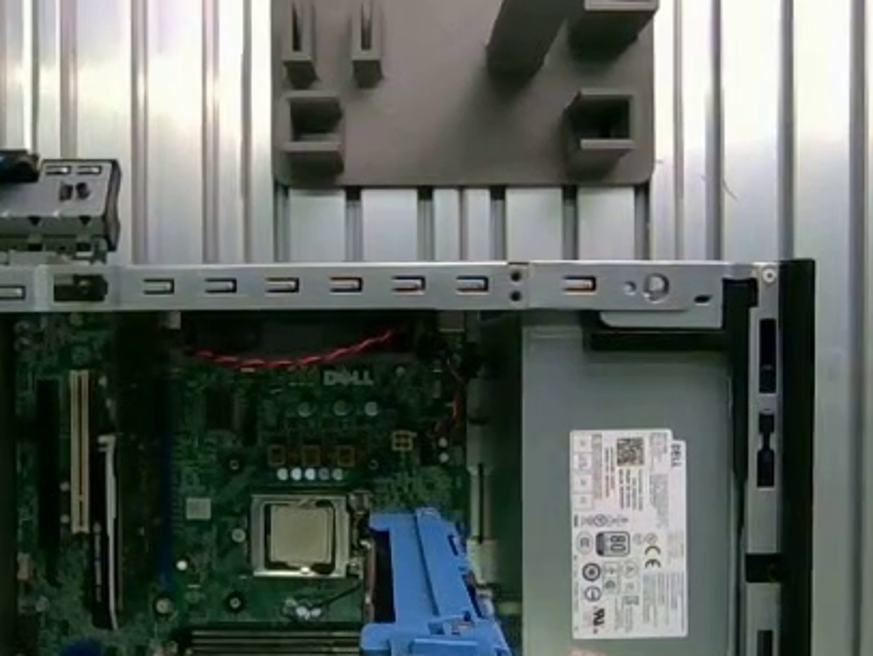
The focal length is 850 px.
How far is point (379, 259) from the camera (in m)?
0.468
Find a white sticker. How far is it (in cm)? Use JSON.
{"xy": [626, 472], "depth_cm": 31.2}
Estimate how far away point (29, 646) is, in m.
0.455
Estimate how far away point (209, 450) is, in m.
0.455
